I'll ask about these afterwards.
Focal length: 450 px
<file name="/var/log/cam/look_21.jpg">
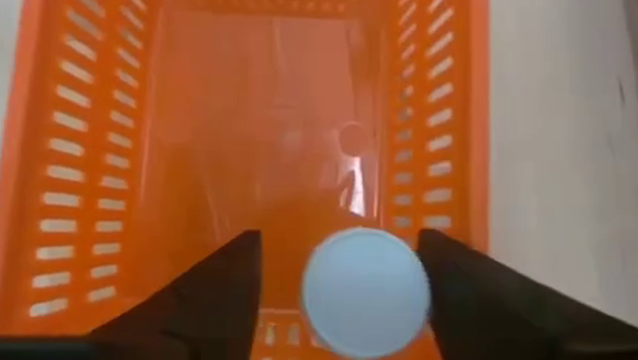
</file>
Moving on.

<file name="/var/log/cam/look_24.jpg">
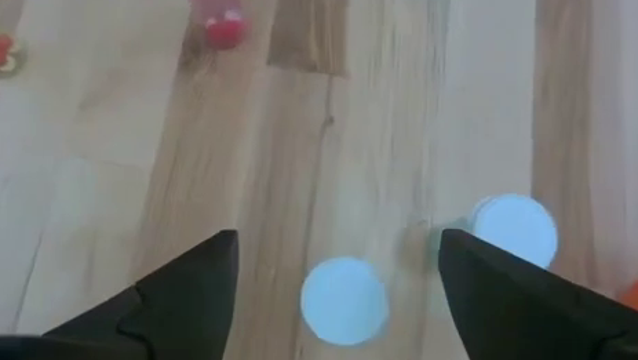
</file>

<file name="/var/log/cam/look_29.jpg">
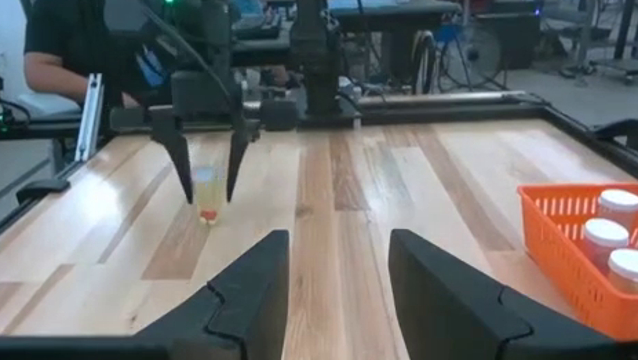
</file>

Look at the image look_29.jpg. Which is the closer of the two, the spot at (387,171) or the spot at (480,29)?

spot at (387,171)

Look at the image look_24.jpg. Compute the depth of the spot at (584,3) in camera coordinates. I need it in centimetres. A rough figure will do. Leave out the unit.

23

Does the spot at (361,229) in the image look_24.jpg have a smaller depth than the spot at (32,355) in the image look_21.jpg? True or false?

false

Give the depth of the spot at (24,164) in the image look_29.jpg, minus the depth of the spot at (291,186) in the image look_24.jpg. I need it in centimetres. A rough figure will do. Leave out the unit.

261

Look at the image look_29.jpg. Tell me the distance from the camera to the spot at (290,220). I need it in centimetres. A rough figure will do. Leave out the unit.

48

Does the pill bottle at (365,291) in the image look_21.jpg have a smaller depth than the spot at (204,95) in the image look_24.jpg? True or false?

true

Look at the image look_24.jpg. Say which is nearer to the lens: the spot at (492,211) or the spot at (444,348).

spot at (492,211)

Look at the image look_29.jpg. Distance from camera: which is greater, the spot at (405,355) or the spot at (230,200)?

spot at (230,200)

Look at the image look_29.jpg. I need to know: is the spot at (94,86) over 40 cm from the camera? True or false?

true

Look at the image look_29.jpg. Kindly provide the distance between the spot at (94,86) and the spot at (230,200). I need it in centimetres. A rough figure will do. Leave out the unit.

36

